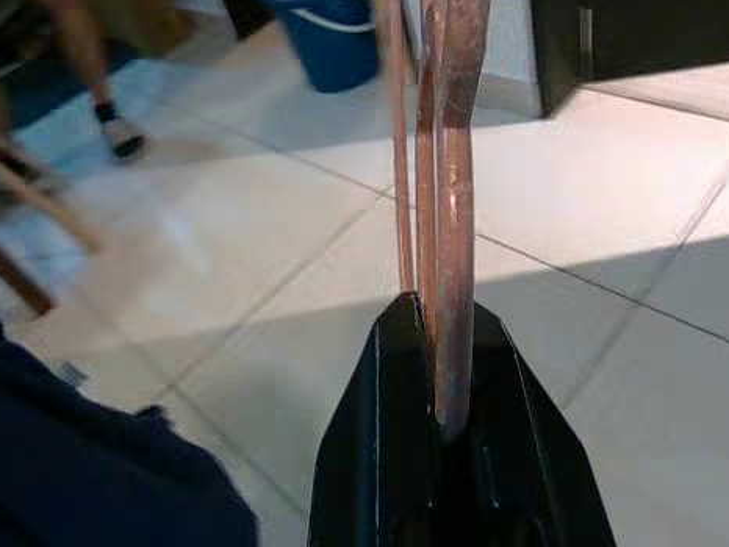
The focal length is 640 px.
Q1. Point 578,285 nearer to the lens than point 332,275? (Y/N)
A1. Y

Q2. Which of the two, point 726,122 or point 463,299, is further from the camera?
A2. point 726,122

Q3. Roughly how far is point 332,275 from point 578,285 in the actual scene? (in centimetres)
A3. around 42.8 centimetres

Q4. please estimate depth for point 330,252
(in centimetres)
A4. around 120.9 centimetres

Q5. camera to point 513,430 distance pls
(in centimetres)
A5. around 7.2 centimetres

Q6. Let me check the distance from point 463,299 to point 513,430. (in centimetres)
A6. around 1.5 centimetres

